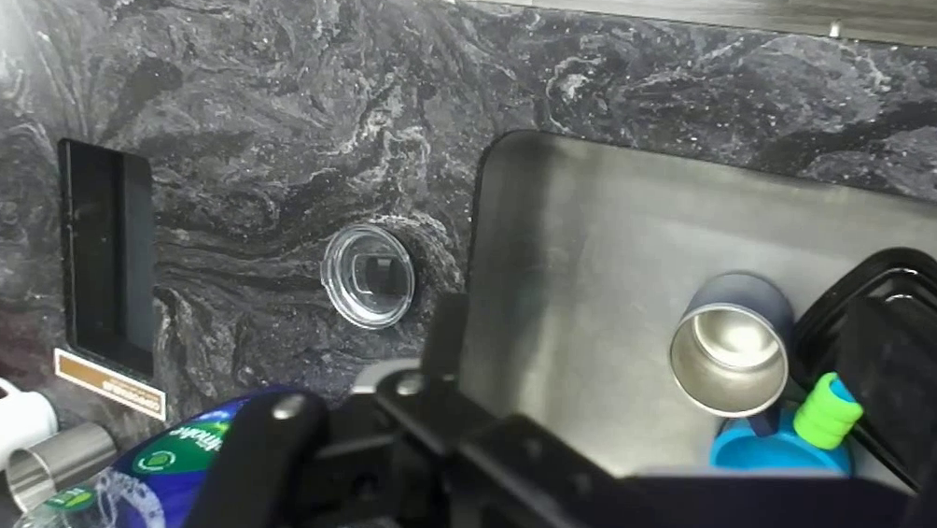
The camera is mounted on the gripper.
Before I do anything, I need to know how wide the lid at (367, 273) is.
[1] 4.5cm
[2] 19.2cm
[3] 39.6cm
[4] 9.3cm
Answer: 4
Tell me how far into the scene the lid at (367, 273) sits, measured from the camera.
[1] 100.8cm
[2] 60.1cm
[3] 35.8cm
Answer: 2
